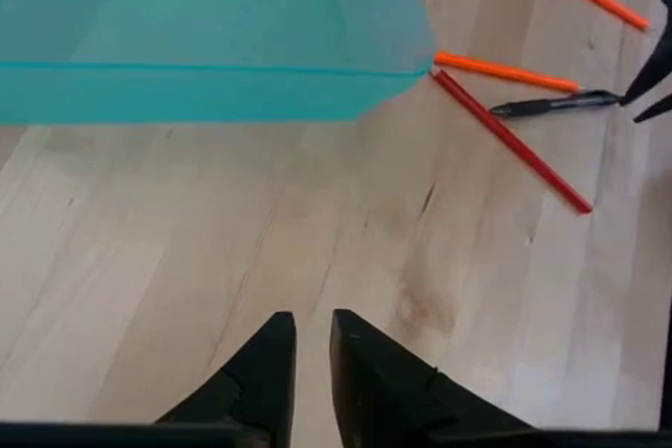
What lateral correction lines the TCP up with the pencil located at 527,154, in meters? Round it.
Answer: My estimate is 0.19 meters right.
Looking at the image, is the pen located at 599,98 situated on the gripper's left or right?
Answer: For the pen located at 599,98, it's right.
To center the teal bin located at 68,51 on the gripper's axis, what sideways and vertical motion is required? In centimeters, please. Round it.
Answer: The gripper should go 13 centimeters left and 7 centimeters up.
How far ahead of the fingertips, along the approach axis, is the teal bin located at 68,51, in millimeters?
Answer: The teal bin located at 68,51: 201 millimeters.
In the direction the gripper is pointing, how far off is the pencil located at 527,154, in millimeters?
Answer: Looks like 266 millimeters.
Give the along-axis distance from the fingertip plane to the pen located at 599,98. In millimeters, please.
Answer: About 318 millimeters.
